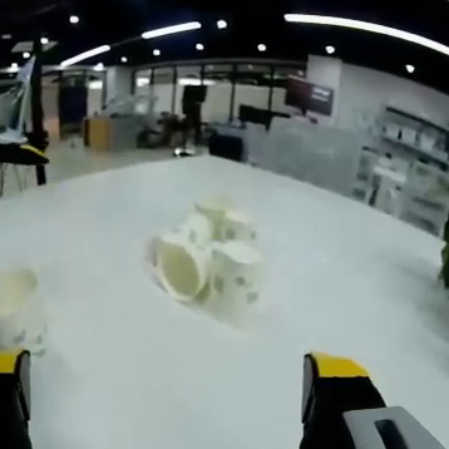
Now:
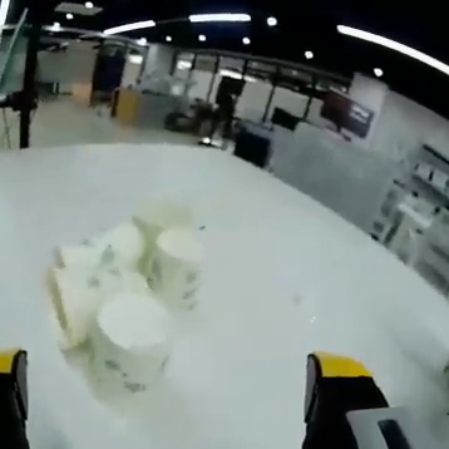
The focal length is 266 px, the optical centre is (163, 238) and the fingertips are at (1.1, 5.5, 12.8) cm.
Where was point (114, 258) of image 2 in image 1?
[196, 239]
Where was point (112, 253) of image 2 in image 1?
[194, 235]
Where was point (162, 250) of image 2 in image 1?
[233, 221]
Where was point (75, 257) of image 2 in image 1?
[175, 240]
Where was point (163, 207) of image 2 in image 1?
[213, 196]
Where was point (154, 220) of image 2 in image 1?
[213, 205]
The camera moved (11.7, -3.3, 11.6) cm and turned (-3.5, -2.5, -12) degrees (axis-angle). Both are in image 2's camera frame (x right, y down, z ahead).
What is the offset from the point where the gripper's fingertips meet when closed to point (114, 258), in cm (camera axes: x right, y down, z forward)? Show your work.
Match in image 1: (196, 239)
Lens distortion: small
Without the rotation = (196, 239) rotated by (3.5, 2.5, 12) degrees = (209, 231)
Disparity in x = 209 - 114 = 95 px
Pixels from centre = 209 - 163 = 46 px
Depth = (focal length · move right - pixels from centre · move ahead) / disparity = (266 · 11.7 - 46 · 11.6) / 95 = (3112.2 - 533.6) / 95 = 2578.6 / 95 = 27.1 cm
Right of the camera = (x - centre x) · depth / focal length = (114 - 163) · 27.1 / 266 = -5.0 cm
Down from the camera = (y - centre y) · depth / focal length = (258 - 238) · 27.1 / 266 = 2.0 cm
Offset = (right, down, depth) - fingertips = (-5.0, 2.0, 27.1) - (1.1, 5.5, 12.8) = (-6.1, -3.5, 14.3) cm
Would the fingertips close on that exact spot? no
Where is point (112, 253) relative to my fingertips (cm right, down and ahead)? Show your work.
Match in image 1: (194, 235)
Lens distortion: small
Without the rotation = (194, 235) rotated by (3.5, 2.5, 12) degrees = (207, 227)
Disparity in x = 207 - 112 = 95 px
Pixels from centre = 207 - 163 = 44 px
Depth = (focal length · move right - pixels from centre · move ahead) / disparity = (266 · 11.7 - 44 · 11.6) / 95 = (3112.2 - 510.4) / 95 = 2601.8 / 95 = 27.4 cm
Right of the camera = (x - centre x) · depth / focal length = (112 - 163) · 27.4 / 266 = -5.3 cm
Down from the camera = (y - centre y) · depth / focal length = (253 - 238) · 27.4 / 266 = 1.5 cm
Offset = (right, down, depth) - fingertips = (-5.3, 1.5, 27.4) - (1.1, 5.5, 12.8) = (-6.4, -4.0, 14.6) cm
Would the fingertips close on that exact spot? no
